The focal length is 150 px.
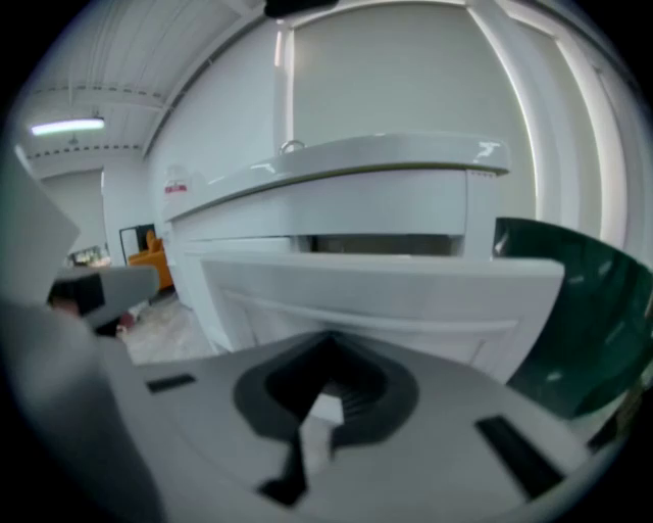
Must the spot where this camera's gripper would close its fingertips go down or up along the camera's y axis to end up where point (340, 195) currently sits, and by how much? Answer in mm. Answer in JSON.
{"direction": "up", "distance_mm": 146}

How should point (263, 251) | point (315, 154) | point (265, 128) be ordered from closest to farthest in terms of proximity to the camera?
point (315, 154) → point (263, 251) → point (265, 128)

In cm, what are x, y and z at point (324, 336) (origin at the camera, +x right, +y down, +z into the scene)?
(-0.3, 5.4, 9.7)

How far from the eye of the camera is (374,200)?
20.8cm

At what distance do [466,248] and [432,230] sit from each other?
6.0 cm

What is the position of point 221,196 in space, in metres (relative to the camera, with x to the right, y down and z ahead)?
(-0.238, -0.132, 0.285)

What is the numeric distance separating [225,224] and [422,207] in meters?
0.411

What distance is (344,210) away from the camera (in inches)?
8.99

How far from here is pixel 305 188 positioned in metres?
0.239

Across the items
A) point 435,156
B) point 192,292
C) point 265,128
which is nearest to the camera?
point 435,156

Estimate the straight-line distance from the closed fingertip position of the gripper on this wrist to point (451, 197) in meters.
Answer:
0.226

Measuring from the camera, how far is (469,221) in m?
0.165

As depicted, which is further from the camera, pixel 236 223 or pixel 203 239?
pixel 203 239

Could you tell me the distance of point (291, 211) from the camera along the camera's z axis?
26.0 cm

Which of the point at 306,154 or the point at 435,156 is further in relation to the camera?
the point at 306,154

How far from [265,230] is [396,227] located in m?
0.239

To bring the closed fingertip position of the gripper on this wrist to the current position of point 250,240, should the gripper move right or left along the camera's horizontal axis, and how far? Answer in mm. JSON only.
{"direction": "left", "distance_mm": 168}

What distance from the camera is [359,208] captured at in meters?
0.219

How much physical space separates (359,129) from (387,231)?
2.703 feet

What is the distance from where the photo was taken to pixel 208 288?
45.8 cm

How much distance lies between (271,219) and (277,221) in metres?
0.013

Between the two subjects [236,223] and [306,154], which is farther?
[236,223]

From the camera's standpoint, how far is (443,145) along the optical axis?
0.485 feet

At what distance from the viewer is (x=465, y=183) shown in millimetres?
155

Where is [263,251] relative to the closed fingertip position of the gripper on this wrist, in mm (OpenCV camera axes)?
(-133, -63, 203)

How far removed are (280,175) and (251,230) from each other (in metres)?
0.138

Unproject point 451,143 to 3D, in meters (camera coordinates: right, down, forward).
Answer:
(0.161, -0.150, 0.143)
